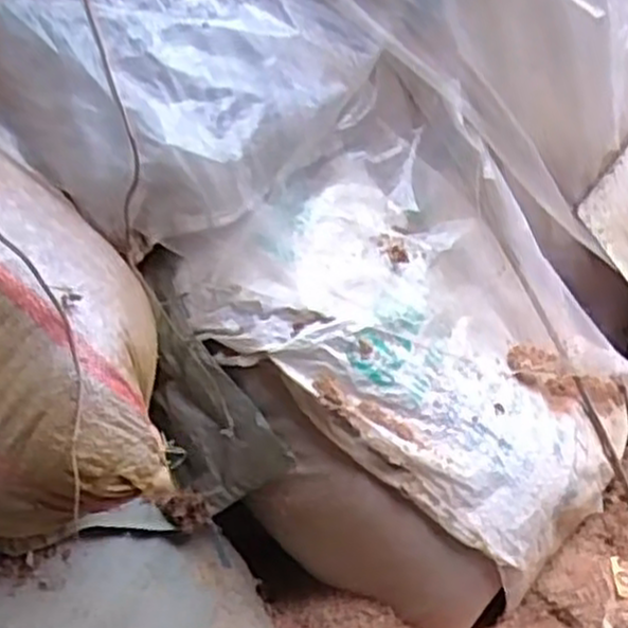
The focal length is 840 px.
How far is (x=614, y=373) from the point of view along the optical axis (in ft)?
3.864

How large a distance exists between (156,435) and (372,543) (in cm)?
35.1

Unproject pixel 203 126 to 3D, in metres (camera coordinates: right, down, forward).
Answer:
(-0.098, -0.171, 0.834)

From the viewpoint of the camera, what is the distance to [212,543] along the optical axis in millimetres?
957

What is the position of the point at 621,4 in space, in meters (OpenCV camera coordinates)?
(0.410, -0.410, 1.130)

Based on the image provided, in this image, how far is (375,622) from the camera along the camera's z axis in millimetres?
975

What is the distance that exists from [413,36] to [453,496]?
1.713 feet

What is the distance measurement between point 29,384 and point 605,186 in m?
0.888

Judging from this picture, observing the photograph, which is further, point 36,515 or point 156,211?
point 156,211

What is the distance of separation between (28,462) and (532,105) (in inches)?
29.92

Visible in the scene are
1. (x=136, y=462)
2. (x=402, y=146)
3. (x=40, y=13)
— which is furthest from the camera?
(x=402, y=146)

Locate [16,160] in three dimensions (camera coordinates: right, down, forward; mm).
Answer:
(-253, -129, 800)

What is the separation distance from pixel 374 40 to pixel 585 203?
0.451 m

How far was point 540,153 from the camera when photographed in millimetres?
1143

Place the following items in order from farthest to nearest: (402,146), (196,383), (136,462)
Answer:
1. (402,146)
2. (196,383)
3. (136,462)

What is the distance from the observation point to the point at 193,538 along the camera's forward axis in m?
0.940

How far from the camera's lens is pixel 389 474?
35.26 inches

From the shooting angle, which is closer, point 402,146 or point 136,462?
point 136,462

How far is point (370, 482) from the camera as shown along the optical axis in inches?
36.28

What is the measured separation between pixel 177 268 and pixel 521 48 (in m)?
0.514

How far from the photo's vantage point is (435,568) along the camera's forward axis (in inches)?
38.76

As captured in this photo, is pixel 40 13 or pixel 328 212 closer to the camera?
pixel 40 13

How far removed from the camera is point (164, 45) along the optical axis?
836 mm
